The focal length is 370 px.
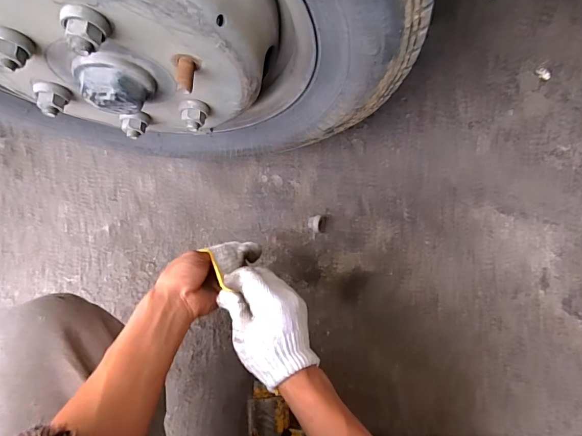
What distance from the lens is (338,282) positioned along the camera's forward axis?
2.205 ft

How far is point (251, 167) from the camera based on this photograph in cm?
72.2

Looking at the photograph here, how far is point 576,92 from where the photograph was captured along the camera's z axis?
71.6cm

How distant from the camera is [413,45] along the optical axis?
346 mm

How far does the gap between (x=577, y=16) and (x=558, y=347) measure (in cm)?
68.3

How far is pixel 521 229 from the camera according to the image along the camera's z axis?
0.68 meters

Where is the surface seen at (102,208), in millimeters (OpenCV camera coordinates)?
(-349, -18, 725)

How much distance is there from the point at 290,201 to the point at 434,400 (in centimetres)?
43.0

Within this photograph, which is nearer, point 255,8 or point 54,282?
point 255,8

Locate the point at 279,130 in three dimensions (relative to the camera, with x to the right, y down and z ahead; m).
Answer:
(-0.015, -0.125, 0.541)

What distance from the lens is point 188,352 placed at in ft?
2.13

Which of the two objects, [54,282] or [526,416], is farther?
[54,282]

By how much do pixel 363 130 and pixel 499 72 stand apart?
1.005 feet

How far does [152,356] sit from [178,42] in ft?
0.94

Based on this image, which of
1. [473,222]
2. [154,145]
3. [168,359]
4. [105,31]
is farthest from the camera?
[473,222]

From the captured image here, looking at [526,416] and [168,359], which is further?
[526,416]

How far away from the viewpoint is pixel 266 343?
0.38 meters

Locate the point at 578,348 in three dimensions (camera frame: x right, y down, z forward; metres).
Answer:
(0.506, 0.230, 0.621)

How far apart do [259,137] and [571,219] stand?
60.3 cm

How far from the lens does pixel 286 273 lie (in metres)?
0.67

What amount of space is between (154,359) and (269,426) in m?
0.28

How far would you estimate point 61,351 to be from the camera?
386 mm

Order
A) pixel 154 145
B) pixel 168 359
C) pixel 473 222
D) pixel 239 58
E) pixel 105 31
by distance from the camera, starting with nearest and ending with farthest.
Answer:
pixel 105 31
pixel 239 58
pixel 168 359
pixel 154 145
pixel 473 222
